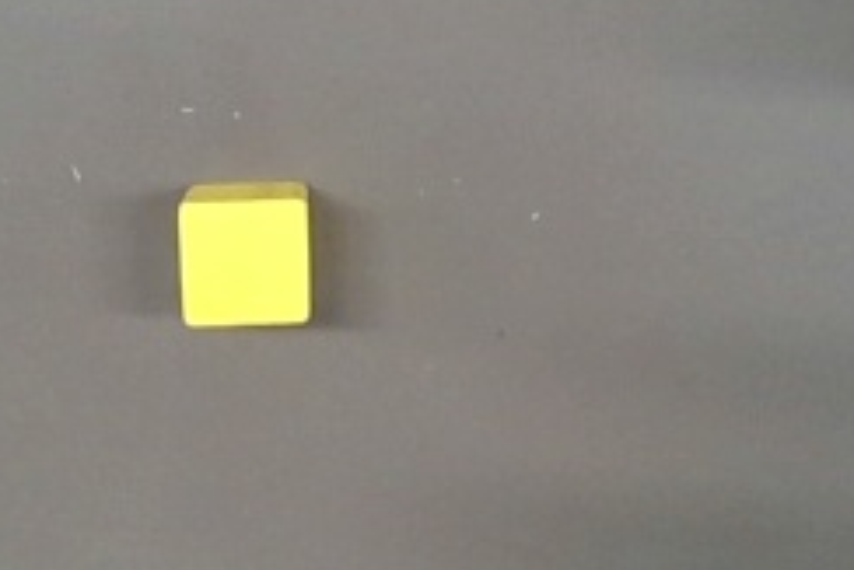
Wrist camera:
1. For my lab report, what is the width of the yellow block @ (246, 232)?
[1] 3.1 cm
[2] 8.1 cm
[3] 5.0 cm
[3] 5.0 cm
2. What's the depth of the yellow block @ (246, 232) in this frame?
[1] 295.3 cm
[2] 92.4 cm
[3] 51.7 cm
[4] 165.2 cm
[3] 51.7 cm
